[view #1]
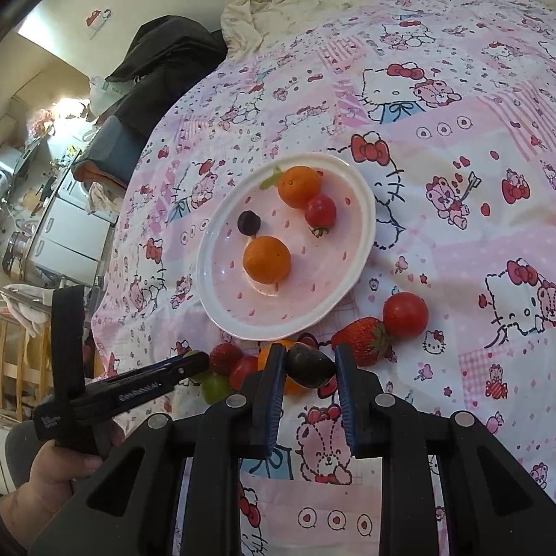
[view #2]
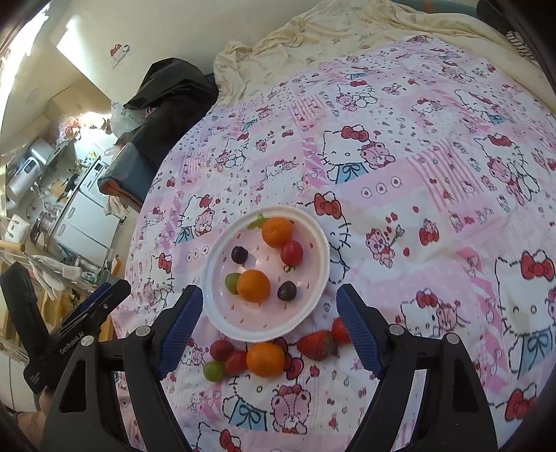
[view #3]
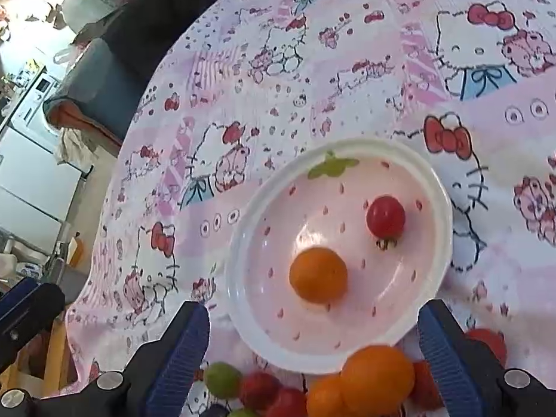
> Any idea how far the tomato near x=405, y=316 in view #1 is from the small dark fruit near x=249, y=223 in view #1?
About 19.2 cm.
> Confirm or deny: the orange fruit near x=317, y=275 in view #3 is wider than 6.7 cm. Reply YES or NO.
NO
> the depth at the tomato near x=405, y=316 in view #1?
Estimated at 16.2 cm.
